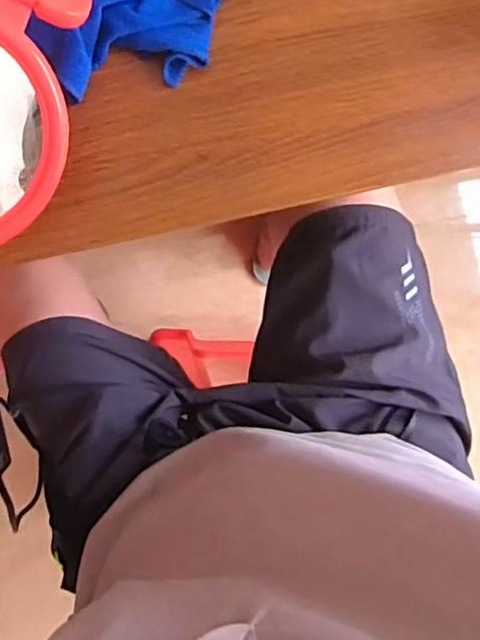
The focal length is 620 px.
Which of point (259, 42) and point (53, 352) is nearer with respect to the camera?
point (259, 42)

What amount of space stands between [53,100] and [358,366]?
37.5 centimetres

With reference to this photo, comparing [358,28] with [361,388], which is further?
[361,388]

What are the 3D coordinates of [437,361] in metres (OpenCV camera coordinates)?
(0.178, 0.031, 0.627)

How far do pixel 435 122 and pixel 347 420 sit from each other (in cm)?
28.0

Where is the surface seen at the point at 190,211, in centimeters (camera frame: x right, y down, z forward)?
(-3.4, -7.6, 42.0)

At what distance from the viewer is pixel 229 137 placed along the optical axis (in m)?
0.41

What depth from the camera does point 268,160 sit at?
41.6 cm

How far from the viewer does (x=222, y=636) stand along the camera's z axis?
0.940 feet

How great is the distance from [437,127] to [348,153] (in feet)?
0.20

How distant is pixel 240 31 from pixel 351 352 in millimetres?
313

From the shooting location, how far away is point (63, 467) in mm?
612

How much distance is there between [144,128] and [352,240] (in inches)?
11.17

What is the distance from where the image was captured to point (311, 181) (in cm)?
42.2

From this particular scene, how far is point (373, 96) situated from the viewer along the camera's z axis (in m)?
0.42

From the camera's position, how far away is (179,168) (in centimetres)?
41.2

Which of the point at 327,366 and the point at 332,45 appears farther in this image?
the point at 327,366

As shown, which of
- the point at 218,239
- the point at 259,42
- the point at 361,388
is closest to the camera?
the point at 259,42

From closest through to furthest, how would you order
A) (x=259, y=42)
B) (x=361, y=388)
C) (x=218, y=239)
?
(x=259, y=42), (x=361, y=388), (x=218, y=239)

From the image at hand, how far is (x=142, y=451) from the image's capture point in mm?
610

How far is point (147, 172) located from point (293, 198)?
4.01 inches

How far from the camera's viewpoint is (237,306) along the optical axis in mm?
1117

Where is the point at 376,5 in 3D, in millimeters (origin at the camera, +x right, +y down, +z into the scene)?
(95, -219, 412)
